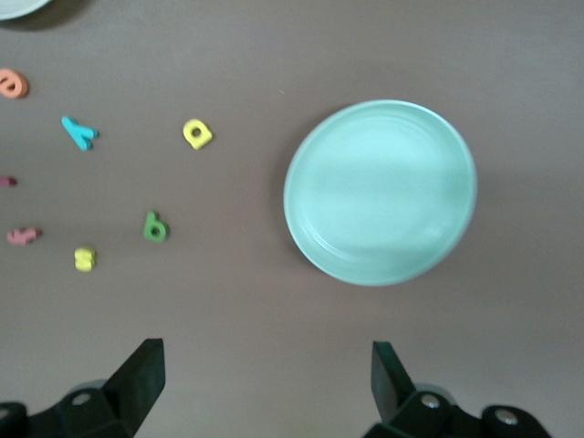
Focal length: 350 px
Operator: What's the depth of the spot at pixel (430, 99) in this frame in centimetres? Answer in a sentence.
Robot: It's 36.0 cm away.
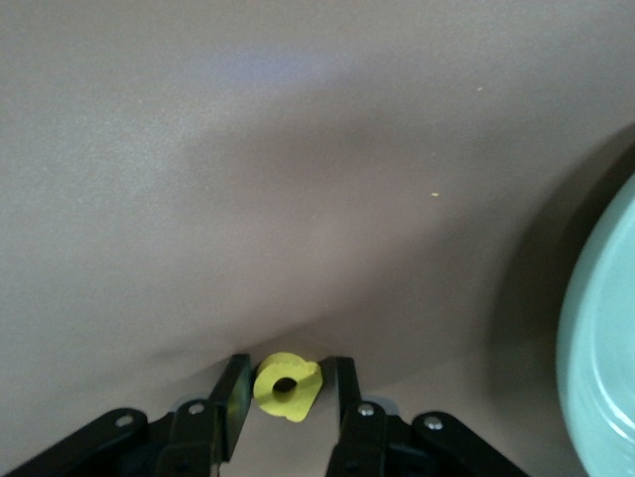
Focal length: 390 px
Operator: What's the depth of the spot at pixel (129, 180) in this frame in centimetres? Answer in a sentence.
Robot: It's 13.8 cm away.
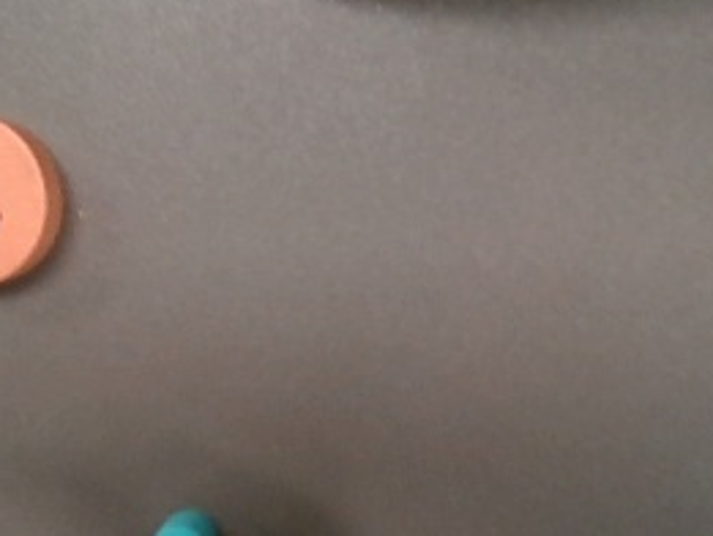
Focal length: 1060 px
Operator: What's the depth of the spot at pixel (214, 274) in this frame in centimetres? Answer in a sentence.
Robot: It's 15.6 cm away.
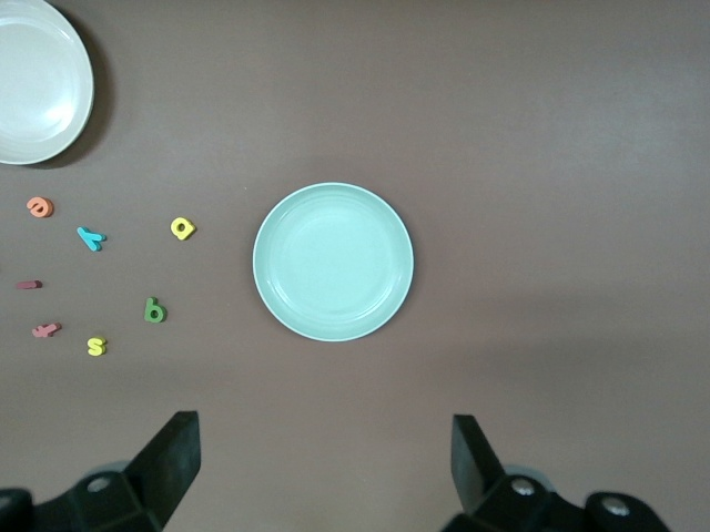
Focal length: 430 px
Operator: What's the depth of the spot at pixel (496, 345) in this frame in centimetres? Answer in a sentence.
Robot: It's 56.8 cm away.
